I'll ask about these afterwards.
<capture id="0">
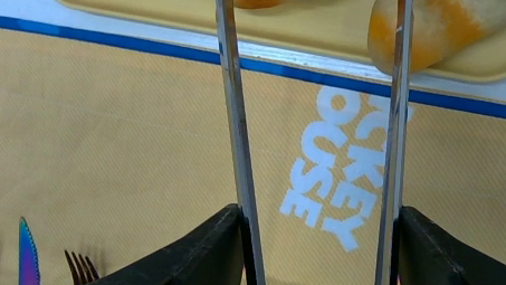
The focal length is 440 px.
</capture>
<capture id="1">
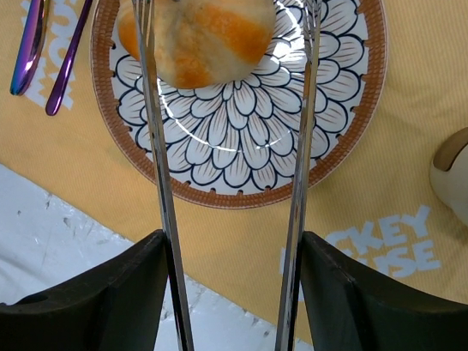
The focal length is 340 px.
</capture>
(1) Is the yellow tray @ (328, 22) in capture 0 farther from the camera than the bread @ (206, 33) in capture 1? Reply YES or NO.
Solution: YES
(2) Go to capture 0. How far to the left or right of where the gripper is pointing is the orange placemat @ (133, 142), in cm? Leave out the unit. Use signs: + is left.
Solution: 12.1
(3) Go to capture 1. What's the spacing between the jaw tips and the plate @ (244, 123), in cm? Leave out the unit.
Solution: 13.4
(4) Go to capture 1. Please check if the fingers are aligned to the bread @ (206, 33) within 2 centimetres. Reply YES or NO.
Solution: NO
